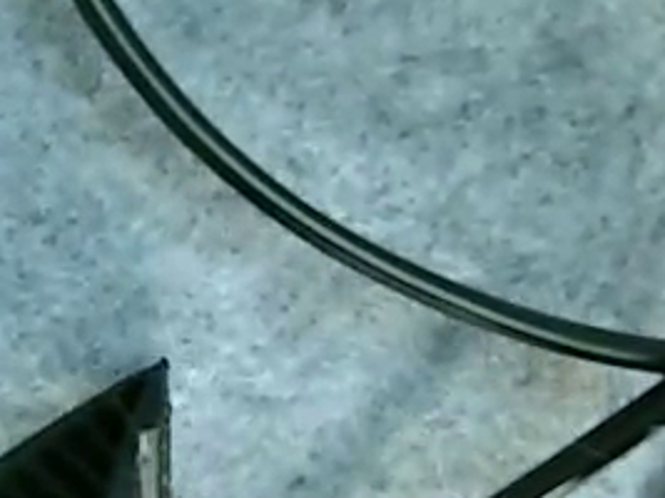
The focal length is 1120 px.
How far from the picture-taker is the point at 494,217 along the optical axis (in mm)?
125

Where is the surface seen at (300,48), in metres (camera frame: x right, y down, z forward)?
(-0.003, -0.021, 0.116)

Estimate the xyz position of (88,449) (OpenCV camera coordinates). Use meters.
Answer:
(-0.024, 0.020, 0.108)

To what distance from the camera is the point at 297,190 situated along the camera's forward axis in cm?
12.0

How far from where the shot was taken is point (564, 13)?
4.70 inches

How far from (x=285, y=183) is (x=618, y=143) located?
1.43 inches

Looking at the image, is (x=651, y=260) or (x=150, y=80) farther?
(x=651, y=260)

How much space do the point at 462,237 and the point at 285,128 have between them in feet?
0.077

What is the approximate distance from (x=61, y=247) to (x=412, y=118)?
0.040 metres

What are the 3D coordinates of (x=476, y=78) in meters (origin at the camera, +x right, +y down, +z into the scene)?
(0.015, -0.018, 0.120)

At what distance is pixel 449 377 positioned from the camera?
0.130 metres

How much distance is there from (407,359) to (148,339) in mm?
29

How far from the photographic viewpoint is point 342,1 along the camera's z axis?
11.5 centimetres

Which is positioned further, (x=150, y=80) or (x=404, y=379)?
(x=404, y=379)

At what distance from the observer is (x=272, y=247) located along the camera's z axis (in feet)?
0.400

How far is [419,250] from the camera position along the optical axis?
0.125 metres

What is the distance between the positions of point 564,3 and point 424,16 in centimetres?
1.5

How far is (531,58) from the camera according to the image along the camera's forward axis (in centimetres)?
12.0

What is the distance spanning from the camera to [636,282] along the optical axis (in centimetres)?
13.1

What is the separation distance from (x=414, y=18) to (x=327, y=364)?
39mm
